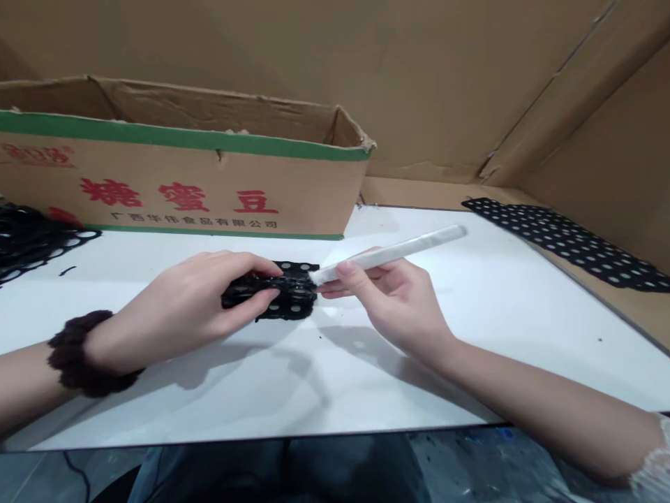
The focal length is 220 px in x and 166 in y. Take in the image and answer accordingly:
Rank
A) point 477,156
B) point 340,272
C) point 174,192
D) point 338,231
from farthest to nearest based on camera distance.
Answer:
point 477,156, point 338,231, point 174,192, point 340,272

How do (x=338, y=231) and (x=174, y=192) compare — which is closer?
(x=174, y=192)

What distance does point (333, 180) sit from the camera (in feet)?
0.798

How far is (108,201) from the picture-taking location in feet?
0.806

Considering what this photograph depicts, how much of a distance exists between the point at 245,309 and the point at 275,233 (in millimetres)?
182

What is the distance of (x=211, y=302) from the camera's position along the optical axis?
0.427 ft

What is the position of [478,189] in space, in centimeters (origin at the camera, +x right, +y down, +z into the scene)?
(35.7, -20.6, 57.8)

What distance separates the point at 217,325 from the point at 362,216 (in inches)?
13.43

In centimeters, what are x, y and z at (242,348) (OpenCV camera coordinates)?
(-8.2, 11.4, 18.6)

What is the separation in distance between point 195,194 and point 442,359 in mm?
306

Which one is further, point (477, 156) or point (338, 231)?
point (477, 156)

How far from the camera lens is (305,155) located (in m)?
0.211

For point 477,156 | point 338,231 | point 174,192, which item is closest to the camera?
point 174,192

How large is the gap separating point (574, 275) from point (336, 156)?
398 millimetres

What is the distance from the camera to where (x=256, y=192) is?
245mm

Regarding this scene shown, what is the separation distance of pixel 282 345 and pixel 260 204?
0.662 feet

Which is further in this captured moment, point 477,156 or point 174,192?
point 477,156

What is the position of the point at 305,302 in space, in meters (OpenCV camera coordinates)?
(-0.033, 0.073, 0.233)

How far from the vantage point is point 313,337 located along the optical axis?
204 mm

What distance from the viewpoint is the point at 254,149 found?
0.203 meters

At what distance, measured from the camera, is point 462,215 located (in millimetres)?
451

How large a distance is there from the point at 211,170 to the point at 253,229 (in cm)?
10.6

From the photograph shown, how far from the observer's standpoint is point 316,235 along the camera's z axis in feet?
1.071
